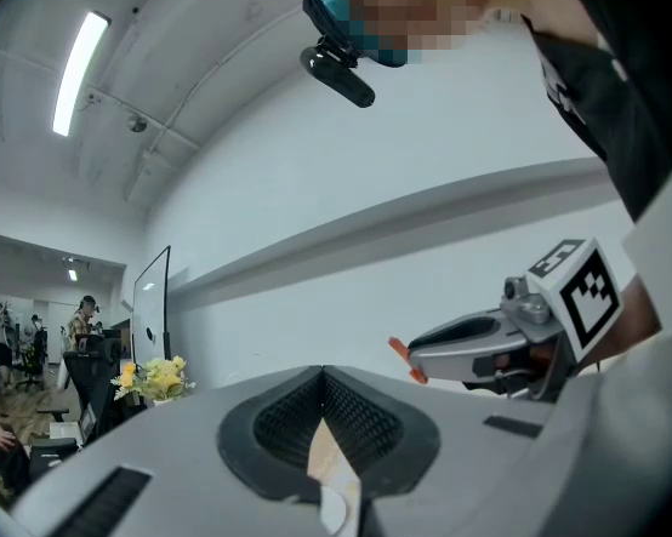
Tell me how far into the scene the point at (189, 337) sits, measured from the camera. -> I'd estimate 46.7 in.
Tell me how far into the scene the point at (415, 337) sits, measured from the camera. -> I'd estimate 24.6 in.
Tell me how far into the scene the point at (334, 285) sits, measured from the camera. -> I'd estimate 30.8 in.
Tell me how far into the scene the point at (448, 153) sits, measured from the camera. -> I'd estimate 21.3 in.
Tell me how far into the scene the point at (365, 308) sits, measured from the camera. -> I'd estimate 28.2 in.
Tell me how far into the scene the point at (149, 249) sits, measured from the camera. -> I'd estimate 62.3 in.
